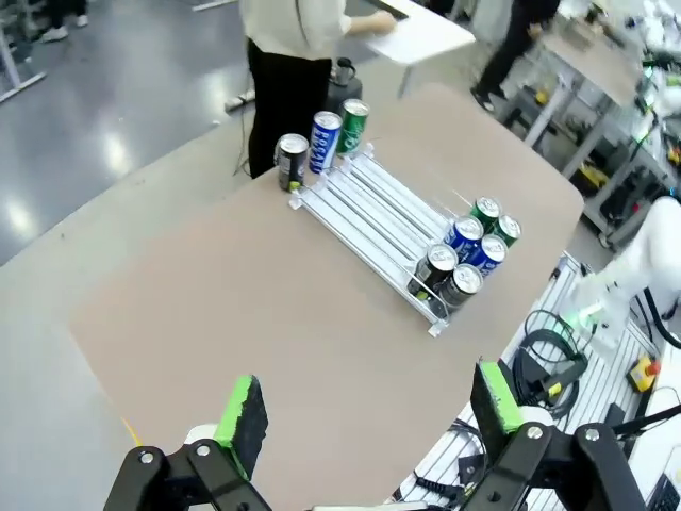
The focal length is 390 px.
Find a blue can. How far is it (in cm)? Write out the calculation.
Location: (487, 256)
Opposite edges: (477, 268), (501, 239)
Apparent size = √((501 − 477)² + (268 − 239)²) = 38 px
True size ≈ 6.4 cm
Distance = focal length × true size ÷ apparent size = 390 × 6.4 ÷ 38 = 65.7 cm
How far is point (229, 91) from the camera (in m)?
2.259
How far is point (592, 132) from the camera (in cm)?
179.7
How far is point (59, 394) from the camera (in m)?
1.203
